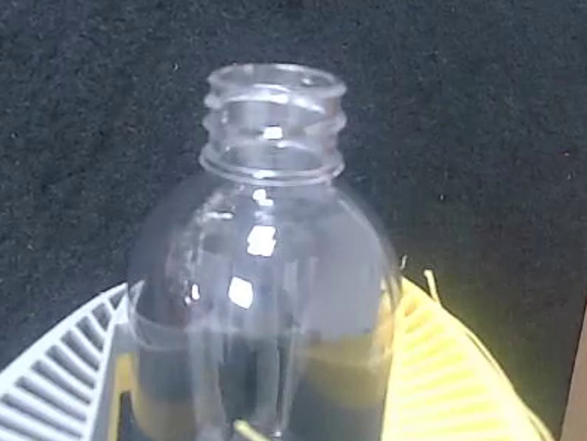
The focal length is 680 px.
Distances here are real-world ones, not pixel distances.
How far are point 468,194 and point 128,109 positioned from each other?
0.333 feet

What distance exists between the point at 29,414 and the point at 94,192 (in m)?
0.09

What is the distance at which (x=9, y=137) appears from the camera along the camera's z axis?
0.17m

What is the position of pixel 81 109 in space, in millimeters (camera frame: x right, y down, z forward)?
(-59, -31, 183)

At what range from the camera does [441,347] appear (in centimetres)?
11.6

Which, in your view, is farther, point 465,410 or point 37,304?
point 37,304

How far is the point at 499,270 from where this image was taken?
197 mm

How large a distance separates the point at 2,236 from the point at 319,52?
108 mm

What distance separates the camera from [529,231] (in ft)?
0.67

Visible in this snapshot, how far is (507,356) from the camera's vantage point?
7.41 inches

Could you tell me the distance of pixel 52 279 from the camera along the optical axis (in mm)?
165

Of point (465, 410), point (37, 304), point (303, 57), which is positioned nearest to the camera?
point (465, 410)

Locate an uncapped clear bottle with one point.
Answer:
(267, 261)

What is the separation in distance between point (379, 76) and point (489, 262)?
0.07 m

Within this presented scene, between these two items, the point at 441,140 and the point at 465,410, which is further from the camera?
the point at 441,140

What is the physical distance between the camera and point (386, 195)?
197mm

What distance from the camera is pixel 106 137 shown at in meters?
0.18

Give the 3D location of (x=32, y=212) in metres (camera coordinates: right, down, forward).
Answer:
(-0.067, -0.002, 0.170)
